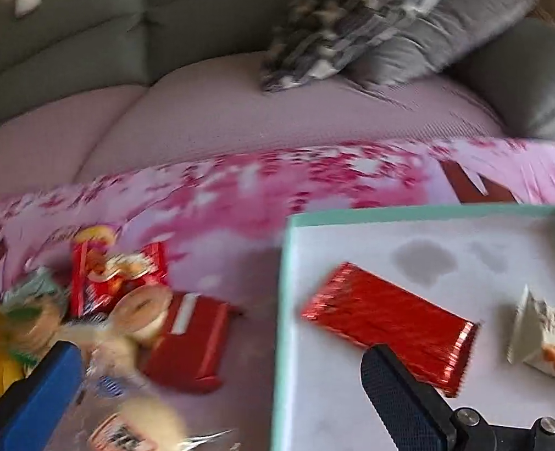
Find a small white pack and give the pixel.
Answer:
(553, 343)

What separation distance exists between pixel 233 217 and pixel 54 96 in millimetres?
914

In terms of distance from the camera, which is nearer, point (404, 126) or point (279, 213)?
point (279, 213)

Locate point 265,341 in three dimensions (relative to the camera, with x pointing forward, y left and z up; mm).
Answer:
(219, 7, -78)

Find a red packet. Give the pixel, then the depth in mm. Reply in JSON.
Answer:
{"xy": [188, 343], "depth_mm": 197}

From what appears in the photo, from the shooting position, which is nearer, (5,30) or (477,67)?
(477,67)

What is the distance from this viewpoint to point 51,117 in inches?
28.24

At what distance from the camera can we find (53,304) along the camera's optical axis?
0.203 meters

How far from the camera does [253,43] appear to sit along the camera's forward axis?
0.820m

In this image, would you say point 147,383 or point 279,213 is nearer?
point 147,383

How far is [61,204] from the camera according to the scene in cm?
37.6

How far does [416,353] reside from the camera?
187 mm

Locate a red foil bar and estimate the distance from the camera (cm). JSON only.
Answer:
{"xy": [384, 328], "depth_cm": 20.4}

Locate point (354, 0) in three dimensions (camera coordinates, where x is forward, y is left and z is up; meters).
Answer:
(0.410, -0.127, 0.329)

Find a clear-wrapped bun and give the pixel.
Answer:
(140,441)

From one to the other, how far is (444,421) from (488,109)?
548mm

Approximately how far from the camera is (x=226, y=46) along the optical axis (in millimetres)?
823

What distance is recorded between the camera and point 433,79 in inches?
20.08

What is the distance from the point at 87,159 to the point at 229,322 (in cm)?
47.3

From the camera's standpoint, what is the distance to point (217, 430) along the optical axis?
174 mm

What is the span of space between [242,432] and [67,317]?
0.153 meters
